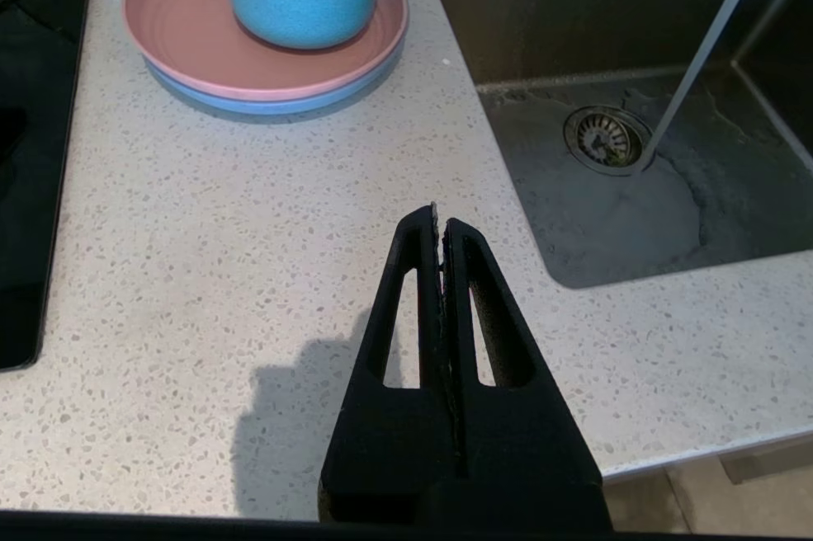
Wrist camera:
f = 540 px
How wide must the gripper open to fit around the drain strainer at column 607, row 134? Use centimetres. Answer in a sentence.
A gripper closing on the drain strainer at column 607, row 134 needs an opening of about 9.6cm.

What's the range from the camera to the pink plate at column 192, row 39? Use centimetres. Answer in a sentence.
The distance between the camera and the pink plate at column 192, row 39 comes out to 36.0cm.

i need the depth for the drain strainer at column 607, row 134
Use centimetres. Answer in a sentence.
The estimated depth of the drain strainer at column 607, row 134 from the camera is 65.9cm.

